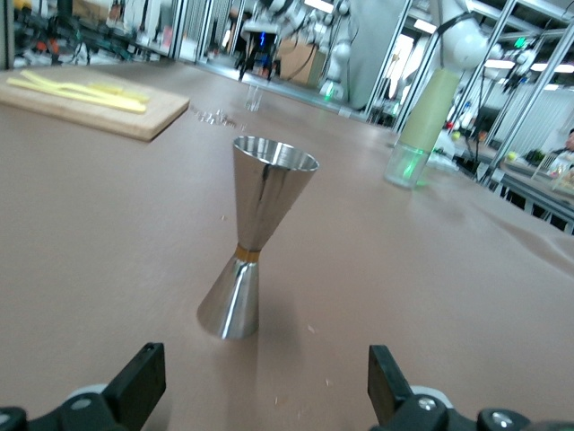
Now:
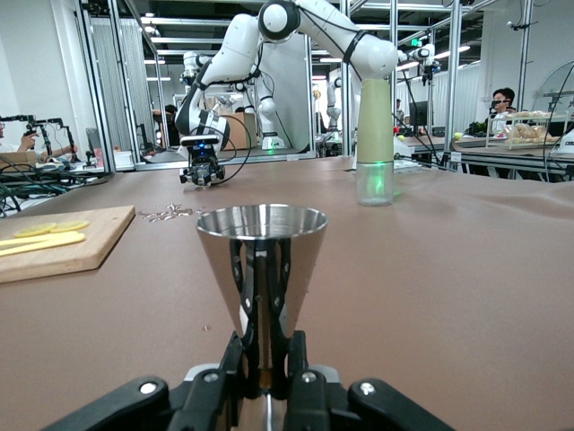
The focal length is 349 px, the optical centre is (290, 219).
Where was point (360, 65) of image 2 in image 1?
[447, 47]
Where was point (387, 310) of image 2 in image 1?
[362, 262]
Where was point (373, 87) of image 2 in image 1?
[443, 77]
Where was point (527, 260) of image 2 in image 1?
[492, 277]
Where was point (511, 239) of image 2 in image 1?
[492, 258]
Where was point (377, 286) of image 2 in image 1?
[362, 244]
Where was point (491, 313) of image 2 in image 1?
[437, 296]
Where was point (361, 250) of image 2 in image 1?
[365, 214]
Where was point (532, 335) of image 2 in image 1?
[456, 319]
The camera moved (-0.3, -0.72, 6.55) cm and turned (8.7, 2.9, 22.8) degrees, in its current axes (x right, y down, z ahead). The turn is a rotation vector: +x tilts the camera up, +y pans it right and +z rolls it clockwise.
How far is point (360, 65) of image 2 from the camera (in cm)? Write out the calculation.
Same point in image 1: (447, 47)
Lens distortion: small
Without the rotation = (447, 47) rotated by (-8.7, -2.9, -22.8) degrees = (355, 71)
Disparity in y = 71 − 65 = 6 px, too small to triangulate
Depth ≈ 97.8 cm
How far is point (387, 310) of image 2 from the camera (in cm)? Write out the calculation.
Same point in image 1: (362, 262)
Lens distortion: small
Without the rotation = (362, 262) rotated by (-8.7, -2.9, -22.8) degrees = (367, 286)
Disparity in y = 286 − 310 = -24 px
Pixels from centre = 286 − 219 = 67 px
Depth = (focal length × move down − pixels from centre × move ahead) ÷ disparity = (349 × (-0.72) − 67 × 6.55) ÷ (-24) = (-251.28 − 438.85) ÷ (-24) = -690.13 ÷ (-24) = 28.8 cm
